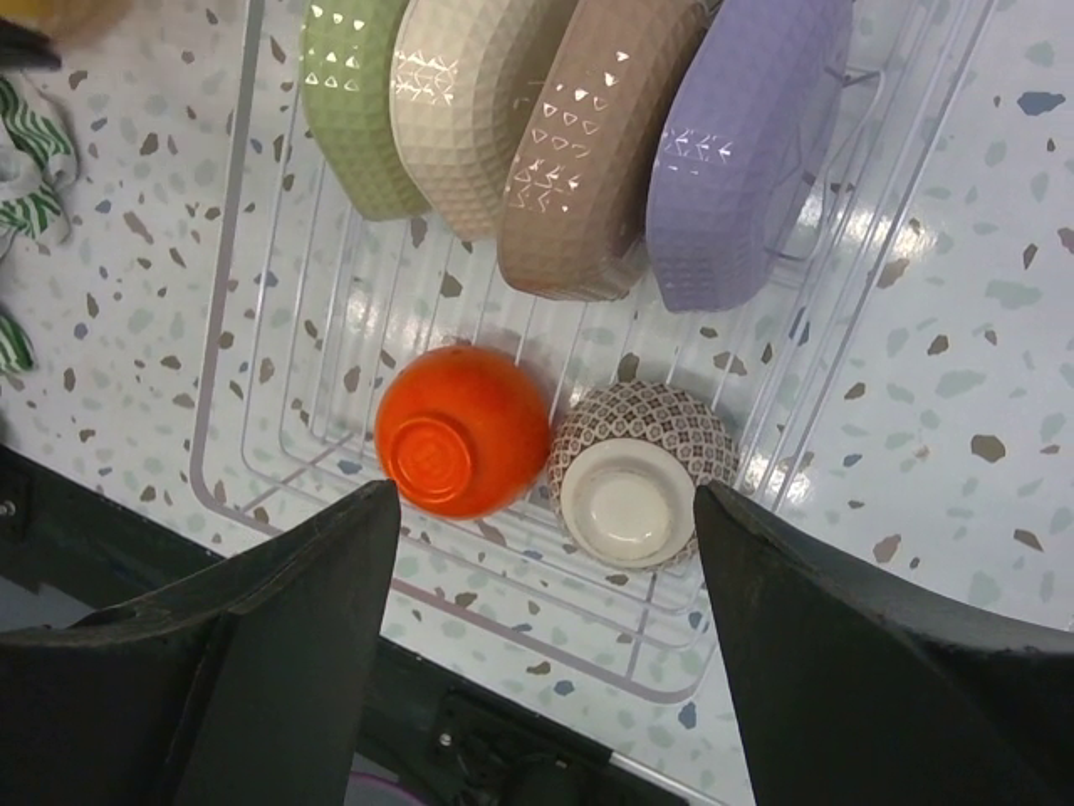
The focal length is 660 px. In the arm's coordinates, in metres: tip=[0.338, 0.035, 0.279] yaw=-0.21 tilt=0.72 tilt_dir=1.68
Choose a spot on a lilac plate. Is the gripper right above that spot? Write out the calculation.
Lilac plate: at (750, 121)
Where the gripper would land: (665, 356)
Error right in the picture ≈ 0.042 m
Error up in the picture ≈ 0.102 m
Picture right, in the arm's axes = (cos(yaw), sin(yaw)) = (cos(-0.21), sin(-0.21)) = (0.978, -0.208)
Picture up, in the arm's axes = (-sin(yaw), cos(yaw)) = (0.208, 0.978)
Move = error right × picture right + error up × picture up = 0.042 × (0.978, -0.208) + 0.102 × (0.208, 0.978) = (0.062, 0.091) m
Goal = tip + move = (0.338, 0.035) + (0.062, 0.091) = (0.400, 0.126) m
Distance to move = √(0.062² + 0.091²) = 0.110 m
Lined up (within 0.02 m)? 0.110 ≥ 0.02, so no
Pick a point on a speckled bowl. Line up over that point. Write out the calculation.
Speckled bowl: at (658, 415)
Where the gripper would land: (665, 356)
Error right in the picture ≈ 0.003 m
Error up in the picture ≈ -0.024 m
Picture right, in the arm's axes = (cos(yaw), sin(yaw)) = (cos(-0.21), sin(-0.21)) = (0.978, -0.208)
Picture up, in the arm's axes = (-sin(yaw), cos(yaw)) = (0.208, 0.978)
Move = error right × picture right + error up × picture up = 0.003 × (0.978, -0.208) + (-0.024) × (0.208, 0.978) = (-0.002, -0.024) m
Goal = tip + move = (0.338, 0.035) + (-0.002, -0.024) = (0.336, 0.011) m
Distance to move = √((-0.002)² + (-0.024)²) = 0.024 m
Lined up already (within 0.02 m)? 0.024 ≥ 0.02, so no
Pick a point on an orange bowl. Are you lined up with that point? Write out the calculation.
Orange bowl: at (464, 435)
Where the gripper would land: (665, 356)
Error right in the picture ≈ -0.100 m
Error up in the picture ≈ -0.038 m
Picture right, in the arm's axes = (cos(yaw), sin(yaw)) = (cos(-0.21), sin(-0.21)) = (0.978, -0.208)
Picture up, in the arm's axes = (-sin(yaw), cos(yaw)) = (0.208, 0.978)
Move = error right × picture right + error up × picture up = -0.100 × (0.978, -0.208) + (-0.038) × (0.208, 0.978) = (-0.106, -0.016) m
Goal = tip + move = (0.338, 0.035) + (-0.106, -0.016) = (0.232, 0.019) m
Distance to move = √((-0.106)² + (-0.016)²) = 0.107 m
Lined up (within 0.02 m)? 0.107 ≥ 0.02, so no
